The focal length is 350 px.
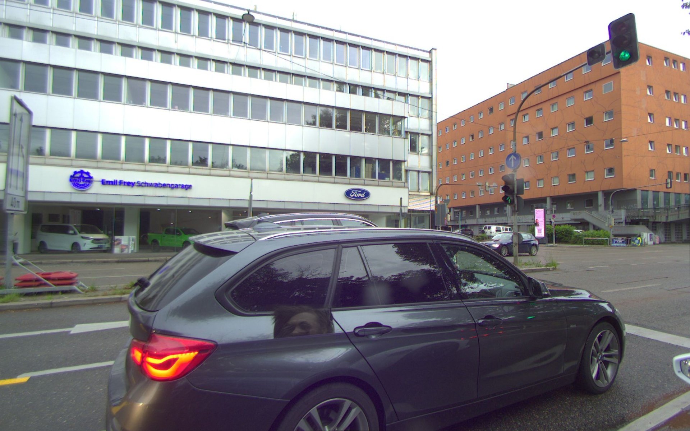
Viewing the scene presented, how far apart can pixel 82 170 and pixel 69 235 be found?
5121mm

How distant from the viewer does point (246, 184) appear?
2420 centimetres

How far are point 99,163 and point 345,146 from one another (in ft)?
52.4

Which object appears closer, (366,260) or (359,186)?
(366,260)

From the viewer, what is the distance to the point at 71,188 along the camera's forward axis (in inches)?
807

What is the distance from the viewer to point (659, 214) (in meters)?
46.6

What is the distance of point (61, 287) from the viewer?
667cm

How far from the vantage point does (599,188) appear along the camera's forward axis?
170ft

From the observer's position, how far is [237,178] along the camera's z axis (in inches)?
944

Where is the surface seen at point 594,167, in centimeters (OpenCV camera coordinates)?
(3633, -722, 5216)

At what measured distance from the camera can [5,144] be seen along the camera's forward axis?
243 inches

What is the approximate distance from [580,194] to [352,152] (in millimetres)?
47839

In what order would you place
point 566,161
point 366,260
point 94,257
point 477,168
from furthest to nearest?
point 477,168
point 566,161
point 94,257
point 366,260

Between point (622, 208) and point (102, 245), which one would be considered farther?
point (622, 208)

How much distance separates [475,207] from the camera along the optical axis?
75003 millimetres

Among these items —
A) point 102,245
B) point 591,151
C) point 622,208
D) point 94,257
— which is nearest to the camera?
point 94,257

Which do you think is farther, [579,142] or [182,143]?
[579,142]

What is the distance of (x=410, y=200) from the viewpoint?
108 ft

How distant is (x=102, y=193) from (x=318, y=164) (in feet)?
53.0

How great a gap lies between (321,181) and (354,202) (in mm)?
3098

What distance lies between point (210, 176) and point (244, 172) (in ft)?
7.36

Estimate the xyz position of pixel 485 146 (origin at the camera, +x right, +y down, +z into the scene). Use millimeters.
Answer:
(28205, -14079, 72511)

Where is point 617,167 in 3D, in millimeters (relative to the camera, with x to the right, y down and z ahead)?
(37510, -6771, 49194)
